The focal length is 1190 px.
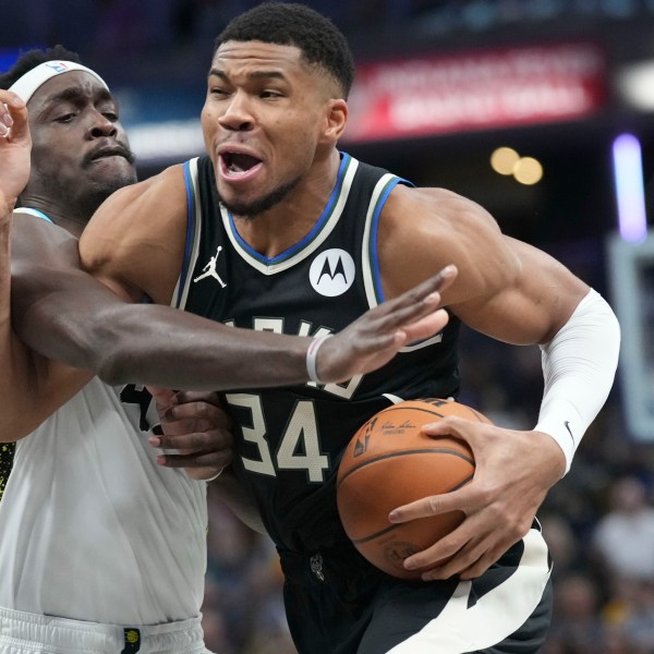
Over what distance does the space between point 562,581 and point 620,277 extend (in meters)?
2.86

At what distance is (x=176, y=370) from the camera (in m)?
2.90

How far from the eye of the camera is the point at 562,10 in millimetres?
10258

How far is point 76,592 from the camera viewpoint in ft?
11.1

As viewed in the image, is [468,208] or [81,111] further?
[81,111]

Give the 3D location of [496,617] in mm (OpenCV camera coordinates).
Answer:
(446, 764, 3139)

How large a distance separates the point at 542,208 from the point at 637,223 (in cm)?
179

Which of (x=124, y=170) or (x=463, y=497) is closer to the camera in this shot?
(x=463, y=497)

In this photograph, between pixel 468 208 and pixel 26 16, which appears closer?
pixel 468 208

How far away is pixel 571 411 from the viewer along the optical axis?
3324 millimetres

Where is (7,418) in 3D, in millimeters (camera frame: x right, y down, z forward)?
(-865, 246, 3229)

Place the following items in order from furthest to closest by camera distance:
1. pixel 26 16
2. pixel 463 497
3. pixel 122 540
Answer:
pixel 26 16 → pixel 122 540 → pixel 463 497

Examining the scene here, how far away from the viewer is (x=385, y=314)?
2.67 metres

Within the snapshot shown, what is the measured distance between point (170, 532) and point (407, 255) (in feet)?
3.73

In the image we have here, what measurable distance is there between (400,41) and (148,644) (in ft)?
25.2

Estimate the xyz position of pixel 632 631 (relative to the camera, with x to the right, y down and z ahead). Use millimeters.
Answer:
(1941, 1934, 7578)

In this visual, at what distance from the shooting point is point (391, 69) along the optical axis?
1032 centimetres

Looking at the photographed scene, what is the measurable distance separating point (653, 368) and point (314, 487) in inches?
275

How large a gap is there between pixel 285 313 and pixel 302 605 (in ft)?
2.96

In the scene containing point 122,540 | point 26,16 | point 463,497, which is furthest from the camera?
point 26,16

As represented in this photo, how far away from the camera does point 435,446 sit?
296 cm

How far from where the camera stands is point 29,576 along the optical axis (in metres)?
3.39

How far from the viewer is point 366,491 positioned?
9.74 ft
